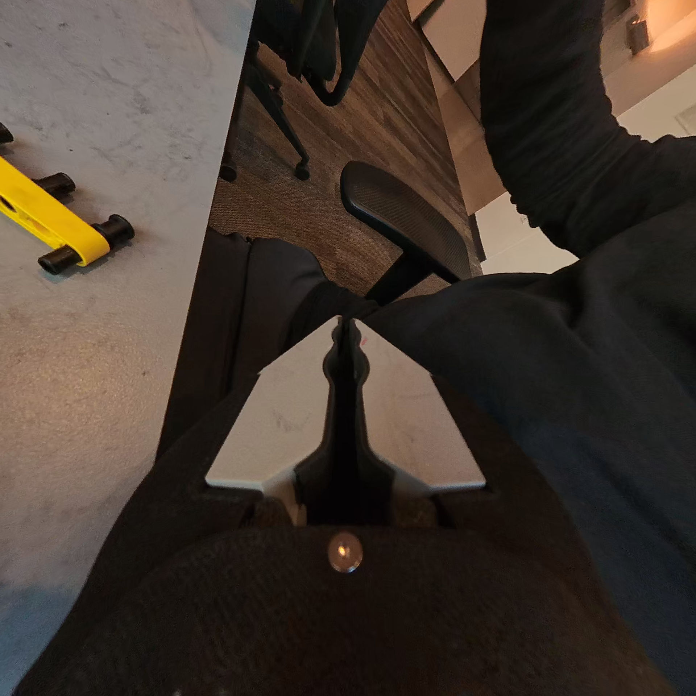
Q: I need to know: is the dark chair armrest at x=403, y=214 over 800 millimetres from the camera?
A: no
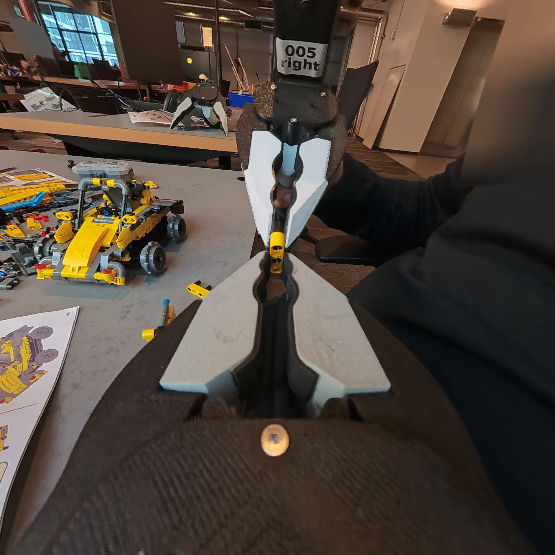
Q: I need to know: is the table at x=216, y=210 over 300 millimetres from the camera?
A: yes
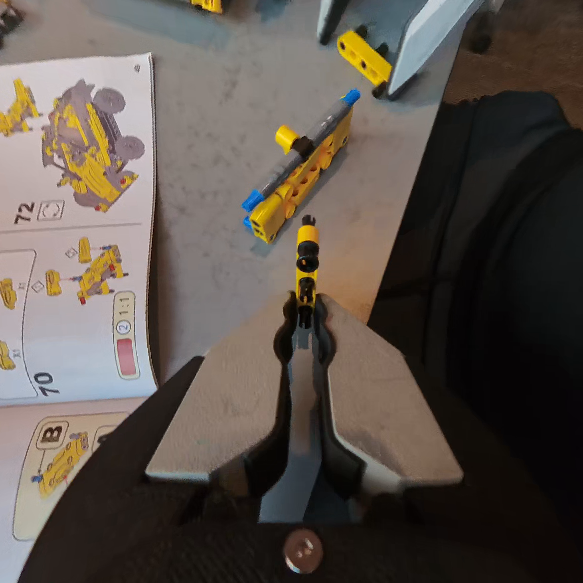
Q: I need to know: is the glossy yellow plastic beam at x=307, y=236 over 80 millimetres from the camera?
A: yes
